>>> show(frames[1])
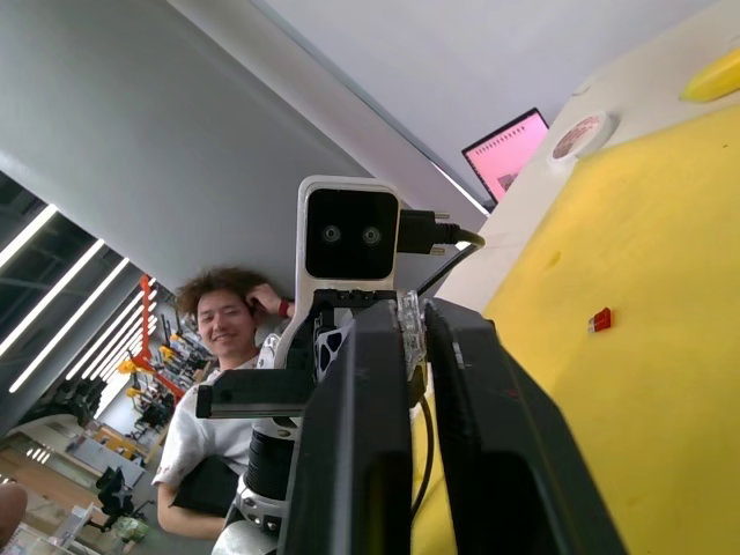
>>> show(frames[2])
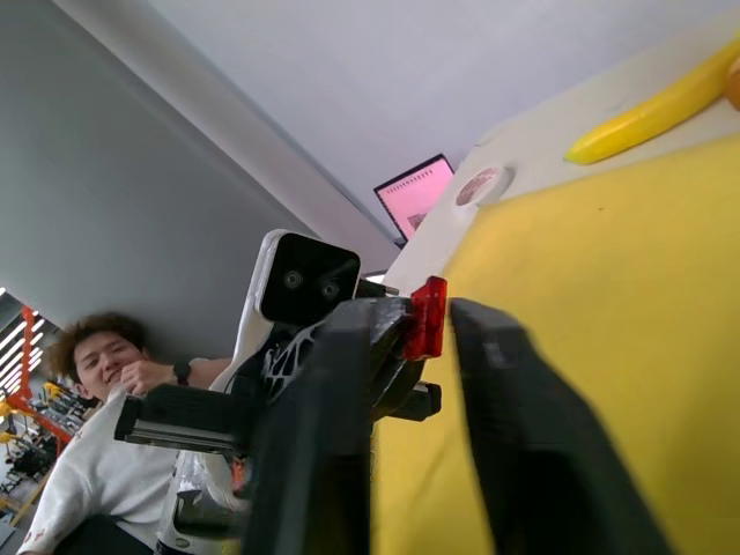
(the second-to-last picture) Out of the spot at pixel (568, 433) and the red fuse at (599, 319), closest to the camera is the spot at pixel (568, 433).
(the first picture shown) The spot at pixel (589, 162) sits 22 in from the camera.
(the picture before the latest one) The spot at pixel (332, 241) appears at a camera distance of 8 in.
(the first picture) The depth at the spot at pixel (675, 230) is 14 in.
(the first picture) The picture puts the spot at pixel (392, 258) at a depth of 8 in.
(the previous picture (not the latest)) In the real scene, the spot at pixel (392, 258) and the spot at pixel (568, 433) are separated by 6 in, point to point.
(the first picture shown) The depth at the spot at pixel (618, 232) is 16 in.
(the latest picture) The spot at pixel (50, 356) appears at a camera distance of 41 in.
